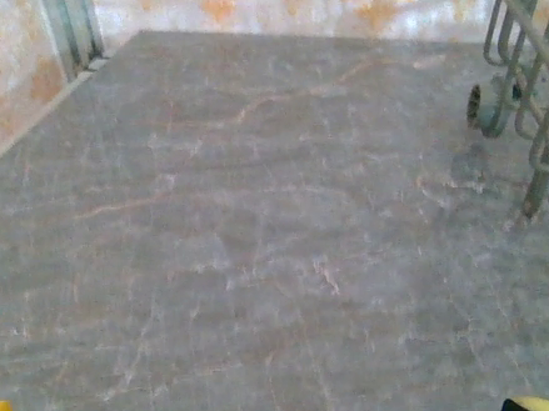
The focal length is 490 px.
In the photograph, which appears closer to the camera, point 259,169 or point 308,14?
point 259,169

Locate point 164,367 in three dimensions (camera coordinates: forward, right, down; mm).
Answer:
(189, -44, 65)

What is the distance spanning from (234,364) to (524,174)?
0.201m

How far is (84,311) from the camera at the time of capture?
21.2cm

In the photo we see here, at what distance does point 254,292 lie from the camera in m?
0.220

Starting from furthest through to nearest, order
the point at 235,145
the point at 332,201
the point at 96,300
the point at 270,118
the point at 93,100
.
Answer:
1. the point at 93,100
2. the point at 270,118
3. the point at 235,145
4. the point at 332,201
5. the point at 96,300

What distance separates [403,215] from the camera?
0.261 m

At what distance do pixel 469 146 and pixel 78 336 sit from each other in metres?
0.248

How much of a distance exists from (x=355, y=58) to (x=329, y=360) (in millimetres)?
299

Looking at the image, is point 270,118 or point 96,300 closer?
point 96,300

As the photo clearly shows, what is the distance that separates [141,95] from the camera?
0.381m

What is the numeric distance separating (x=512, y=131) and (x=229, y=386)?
249 mm

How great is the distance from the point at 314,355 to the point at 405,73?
0.275 m

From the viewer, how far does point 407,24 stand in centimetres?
44.7

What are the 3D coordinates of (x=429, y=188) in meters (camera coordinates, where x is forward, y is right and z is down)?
(0.279, 0.086, -0.009)

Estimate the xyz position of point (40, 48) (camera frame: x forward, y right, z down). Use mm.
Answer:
(464, -222, -149)

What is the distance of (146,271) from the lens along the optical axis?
23.1 cm

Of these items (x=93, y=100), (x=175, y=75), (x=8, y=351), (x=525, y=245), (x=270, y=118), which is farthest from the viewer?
(x=175, y=75)

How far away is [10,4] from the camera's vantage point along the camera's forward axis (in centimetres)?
42.2

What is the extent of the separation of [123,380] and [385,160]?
196 millimetres

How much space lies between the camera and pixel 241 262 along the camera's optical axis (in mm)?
235

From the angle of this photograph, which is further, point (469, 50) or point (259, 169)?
point (469, 50)

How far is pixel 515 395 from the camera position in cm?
17.9
